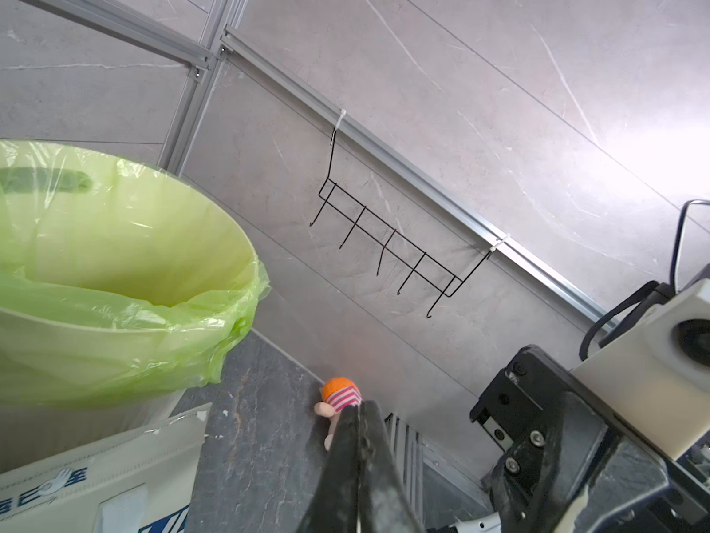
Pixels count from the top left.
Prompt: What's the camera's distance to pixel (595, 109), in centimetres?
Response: 49.2 cm

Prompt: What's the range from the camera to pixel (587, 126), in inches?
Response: 19.7 in

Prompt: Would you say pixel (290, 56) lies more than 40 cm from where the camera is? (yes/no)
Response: yes

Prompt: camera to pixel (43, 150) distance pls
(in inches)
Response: 12.0 in

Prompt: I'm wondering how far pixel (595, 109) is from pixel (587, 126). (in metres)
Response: 0.026 m

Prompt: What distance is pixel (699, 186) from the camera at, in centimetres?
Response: 49.3 cm

